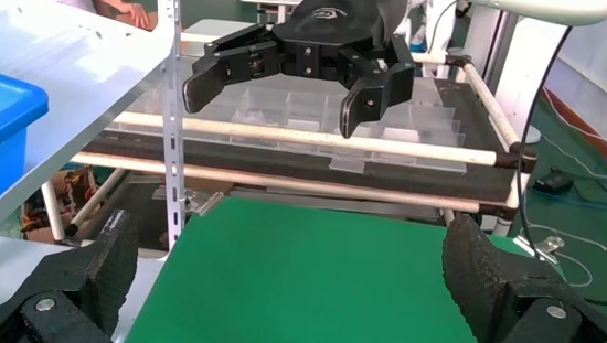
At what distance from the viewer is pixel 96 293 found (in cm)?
11.5

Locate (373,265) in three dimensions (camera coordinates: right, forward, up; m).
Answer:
(0.103, 0.719, -0.141)

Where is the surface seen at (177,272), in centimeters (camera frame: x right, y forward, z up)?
(-18.0, 66.3, -14.4)

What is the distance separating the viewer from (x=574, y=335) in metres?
0.103

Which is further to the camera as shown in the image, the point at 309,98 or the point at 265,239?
the point at 309,98

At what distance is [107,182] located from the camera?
146.5 cm

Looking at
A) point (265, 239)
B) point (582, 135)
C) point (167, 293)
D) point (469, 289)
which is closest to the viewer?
point (469, 289)

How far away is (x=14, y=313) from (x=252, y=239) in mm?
645

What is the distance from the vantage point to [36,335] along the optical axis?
0.096 metres

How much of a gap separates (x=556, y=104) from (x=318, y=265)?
361.5 cm

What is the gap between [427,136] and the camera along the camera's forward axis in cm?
108.6

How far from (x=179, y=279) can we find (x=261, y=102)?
617mm

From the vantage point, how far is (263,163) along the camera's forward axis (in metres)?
1.017

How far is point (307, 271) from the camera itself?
69.2 centimetres

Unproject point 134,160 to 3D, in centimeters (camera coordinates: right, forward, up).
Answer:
(-36.5, 101.0, 2.4)

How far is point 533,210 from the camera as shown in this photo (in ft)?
8.328

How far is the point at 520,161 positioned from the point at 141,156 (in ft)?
2.507

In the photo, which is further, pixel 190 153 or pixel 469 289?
pixel 190 153

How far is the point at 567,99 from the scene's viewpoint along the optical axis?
3.620m

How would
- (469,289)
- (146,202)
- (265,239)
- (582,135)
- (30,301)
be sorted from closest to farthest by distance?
1. (30,301)
2. (469,289)
3. (265,239)
4. (146,202)
5. (582,135)

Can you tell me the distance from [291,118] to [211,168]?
0.738 feet

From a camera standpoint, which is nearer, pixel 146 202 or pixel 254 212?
pixel 254 212

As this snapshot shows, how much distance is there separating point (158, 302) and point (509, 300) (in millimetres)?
565
